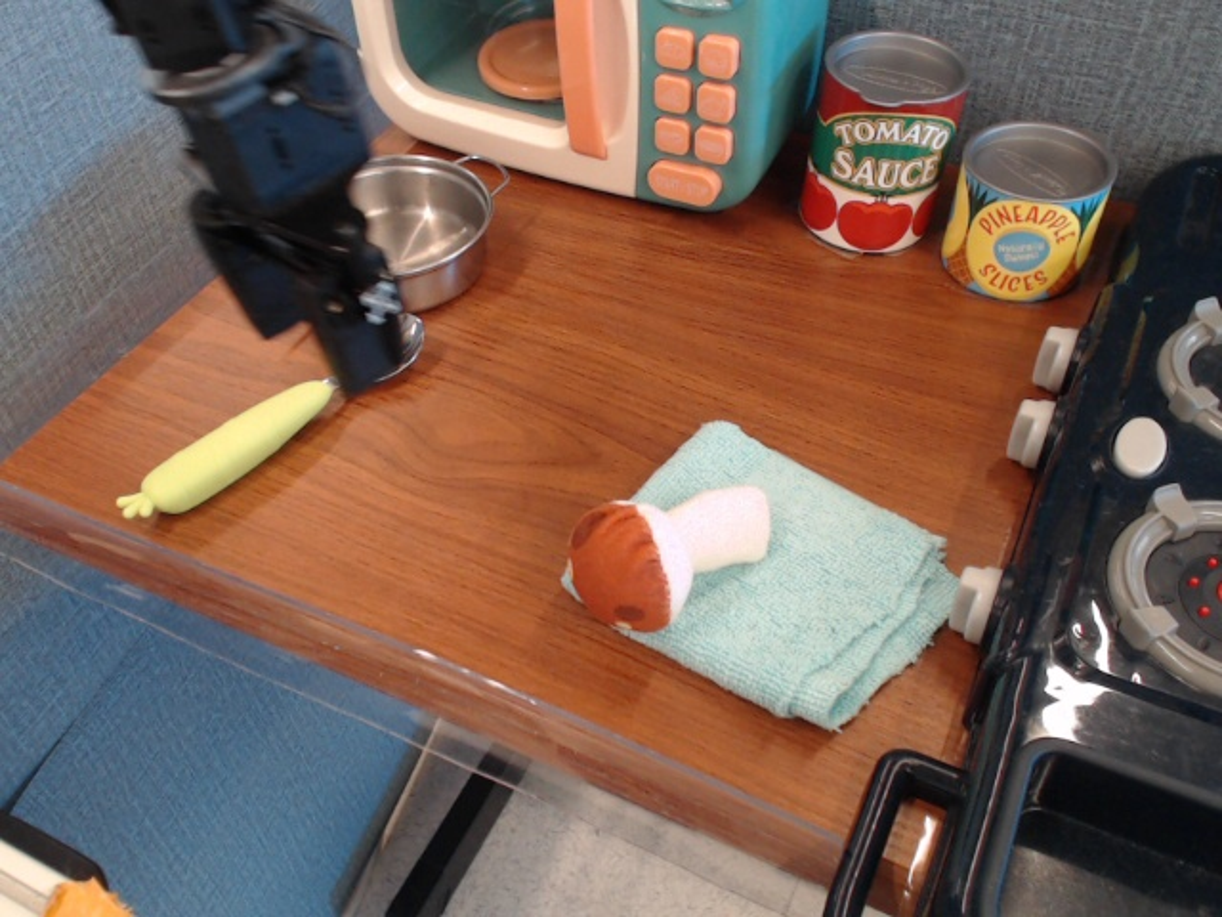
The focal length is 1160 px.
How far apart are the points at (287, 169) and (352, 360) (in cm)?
6.3
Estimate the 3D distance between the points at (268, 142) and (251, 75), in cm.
2.4
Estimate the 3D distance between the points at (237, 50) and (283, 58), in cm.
1.6
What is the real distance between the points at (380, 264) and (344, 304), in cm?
1.7
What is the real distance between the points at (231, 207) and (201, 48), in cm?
5.4
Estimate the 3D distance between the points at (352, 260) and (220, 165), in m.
0.052
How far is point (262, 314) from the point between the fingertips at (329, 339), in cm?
3.0
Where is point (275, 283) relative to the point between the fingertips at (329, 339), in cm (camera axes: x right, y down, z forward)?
-2.2, -2.1, 0.8
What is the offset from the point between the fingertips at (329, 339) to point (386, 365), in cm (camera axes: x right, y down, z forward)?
2.5, 1.1, -1.9
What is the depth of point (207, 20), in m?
0.327
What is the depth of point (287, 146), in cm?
36.0
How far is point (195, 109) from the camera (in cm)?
34.7
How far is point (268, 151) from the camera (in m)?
0.357
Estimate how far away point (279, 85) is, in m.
0.350
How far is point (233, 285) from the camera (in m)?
0.418
